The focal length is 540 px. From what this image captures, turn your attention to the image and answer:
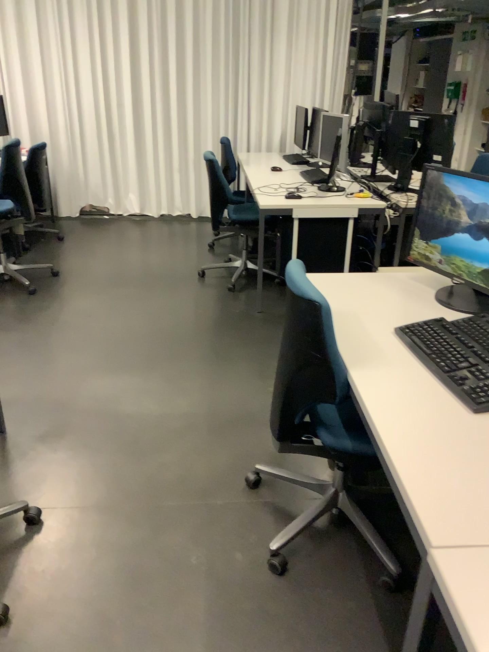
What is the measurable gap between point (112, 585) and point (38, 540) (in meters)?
0.34

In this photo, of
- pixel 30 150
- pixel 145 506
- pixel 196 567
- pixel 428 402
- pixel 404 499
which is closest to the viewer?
pixel 404 499

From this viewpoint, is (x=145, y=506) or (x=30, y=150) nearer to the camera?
(x=145, y=506)

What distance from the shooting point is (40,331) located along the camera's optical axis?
333 cm

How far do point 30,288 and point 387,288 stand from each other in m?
2.82

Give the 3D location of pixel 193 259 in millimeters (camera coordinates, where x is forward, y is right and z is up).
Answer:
(4625, -426, 504)

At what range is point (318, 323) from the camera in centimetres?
148

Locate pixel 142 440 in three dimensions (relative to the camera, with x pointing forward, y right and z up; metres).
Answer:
(2.36, -0.44, -0.53)

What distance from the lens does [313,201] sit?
3.47m

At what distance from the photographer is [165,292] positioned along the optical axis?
3938mm

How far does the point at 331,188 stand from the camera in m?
3.90

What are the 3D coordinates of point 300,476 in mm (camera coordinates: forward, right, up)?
(2096, 221, -609)

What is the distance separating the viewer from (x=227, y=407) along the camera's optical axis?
2.61 m

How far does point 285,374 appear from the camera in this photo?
1634 mm

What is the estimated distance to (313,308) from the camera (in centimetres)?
149

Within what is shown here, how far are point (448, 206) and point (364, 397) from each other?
0.89 m

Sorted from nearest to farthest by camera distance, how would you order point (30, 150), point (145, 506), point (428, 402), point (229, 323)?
1. point (428, 402)
2. point (145, 506)
3. point (229, 323)
4. point (30, 150)

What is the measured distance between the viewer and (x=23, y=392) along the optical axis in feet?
8.84

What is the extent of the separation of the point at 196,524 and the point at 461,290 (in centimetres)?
126

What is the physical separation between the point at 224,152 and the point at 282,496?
273cm

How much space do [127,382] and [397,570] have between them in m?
1.62

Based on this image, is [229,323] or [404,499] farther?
[229,323]
